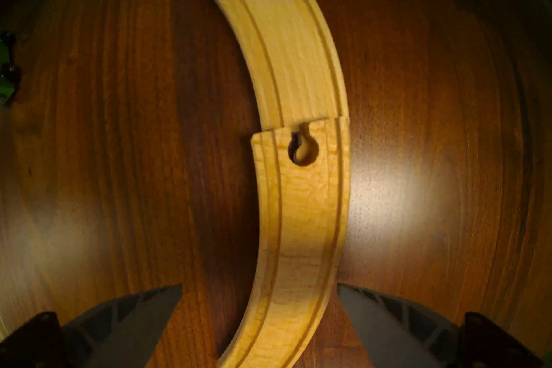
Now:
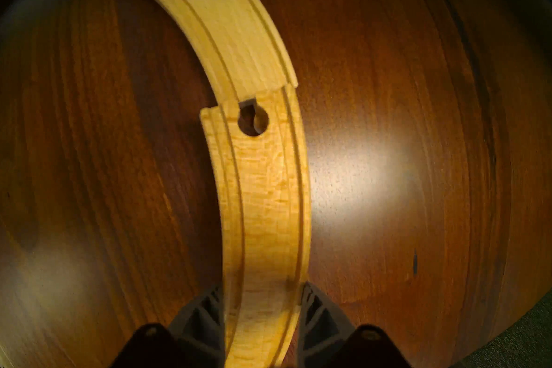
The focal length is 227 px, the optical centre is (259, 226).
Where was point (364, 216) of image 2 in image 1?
[385, 266]
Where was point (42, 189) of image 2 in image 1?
[66, 174]
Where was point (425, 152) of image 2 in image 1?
[461, 214]
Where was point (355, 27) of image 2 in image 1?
[420, 71]
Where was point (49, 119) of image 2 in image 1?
[83, 104]
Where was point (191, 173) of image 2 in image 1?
[220, 191]
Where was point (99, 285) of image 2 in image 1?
[108, 278]
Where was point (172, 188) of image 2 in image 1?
[198, 201]
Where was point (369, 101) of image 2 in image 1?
[417, 152]
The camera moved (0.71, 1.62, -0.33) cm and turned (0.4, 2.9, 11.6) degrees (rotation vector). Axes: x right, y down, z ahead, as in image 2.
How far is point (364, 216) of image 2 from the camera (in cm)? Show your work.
Same point in image 1: (385, 266)
Lens distortion: small
Corrected for the turn = (385, 266) rotated by (-0.4, -2.9, -11.6) degrees = (376, 242)
Disparity in y = 242 − 216 = 26 px
Pixels from centre = 242 − 226 = 16 px
Depth = (focal length × move down − pixels from centre × move ahead) / disparity = (227 × 1.62 − 16 × (-0.33)) / 26 = (367.74 − (-5.28)) / 26 = 373.02 / 26 = 14.3 cm
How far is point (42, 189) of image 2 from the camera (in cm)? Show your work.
Same point in image 1: (66, 174)
Lens distortion: too large to triangulate
Depth ≈ 11.6 cm
